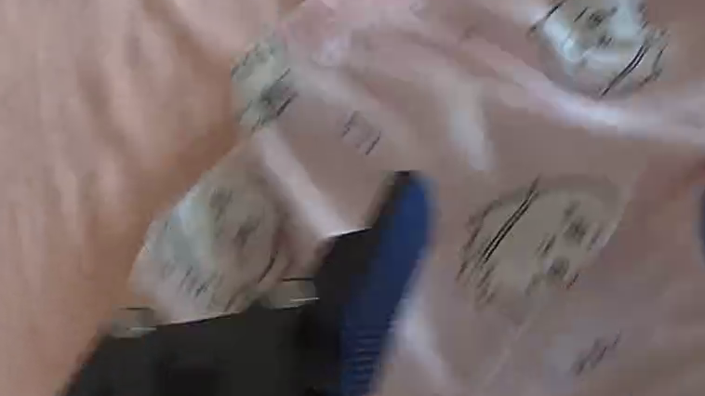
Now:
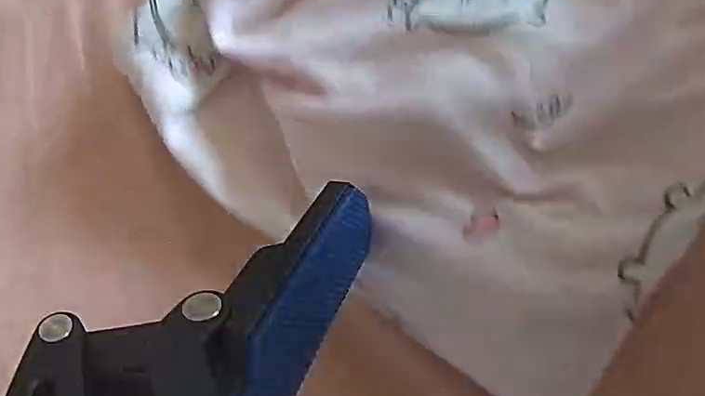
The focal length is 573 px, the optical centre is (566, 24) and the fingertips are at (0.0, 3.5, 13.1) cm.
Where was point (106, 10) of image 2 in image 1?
[101, 196]
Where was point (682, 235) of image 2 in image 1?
out of view
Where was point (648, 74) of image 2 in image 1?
[670, 310]
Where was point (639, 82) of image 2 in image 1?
[661, 318]
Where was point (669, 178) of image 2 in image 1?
out of view
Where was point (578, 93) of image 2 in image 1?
[613, 339]
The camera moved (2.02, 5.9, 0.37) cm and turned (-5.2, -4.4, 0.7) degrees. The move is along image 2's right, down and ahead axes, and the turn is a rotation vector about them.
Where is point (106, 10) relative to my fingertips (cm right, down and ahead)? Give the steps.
Match in image 1: (101, 196)
Lens distortion: too large to triangulate
Estimated depth ≈ 19.4 cm
Right of the camera ≈ -20.5 cm
Down from the camera ≈ -0.6 cm
From the fingertips = (right, down, depth) − fingertips = (-20.5, -0.6, 19.4) − (0.0, 3.5, 13.1) = (-20.5, -4.1, 6.3) cm
If I closed now, would that point be between the fingertips? no
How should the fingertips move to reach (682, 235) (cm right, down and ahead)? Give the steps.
Match in image 1: out of view, so can't triangulate
Estimated depth ≈ 13.5 cm
Right of the camera ≈ 2.9 cm
Down from the camera ≈ 5.3 cm
From the fingertips = (right, down, depth) − fingertips = (2.9, 5.3, 13.5) − (0.0, 3.5, 13.1) = (2.9, 1.8, 0.4) cm
If I closed now, would that point be between the fingertips? no
